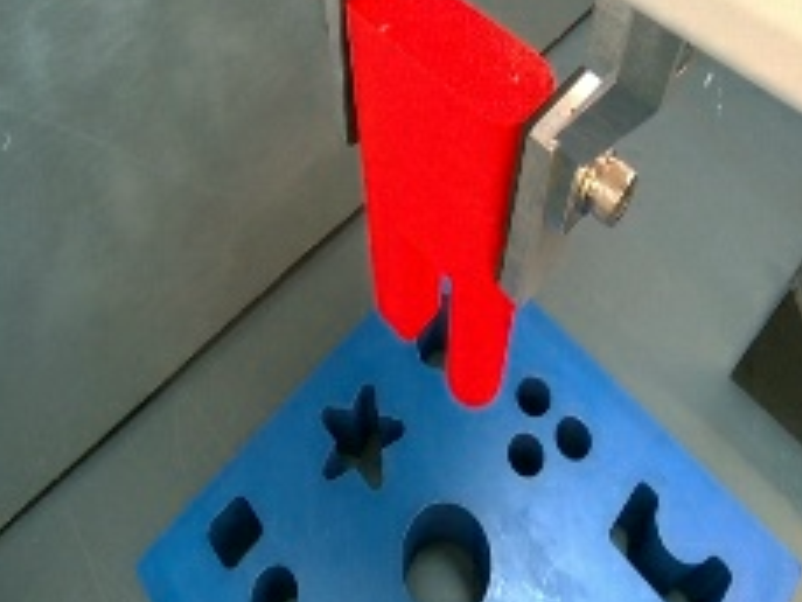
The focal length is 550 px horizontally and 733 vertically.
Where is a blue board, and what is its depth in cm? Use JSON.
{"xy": [614, 579], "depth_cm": 25.5}
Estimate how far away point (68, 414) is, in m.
0.332
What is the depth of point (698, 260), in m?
0.396
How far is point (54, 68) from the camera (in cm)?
31.8
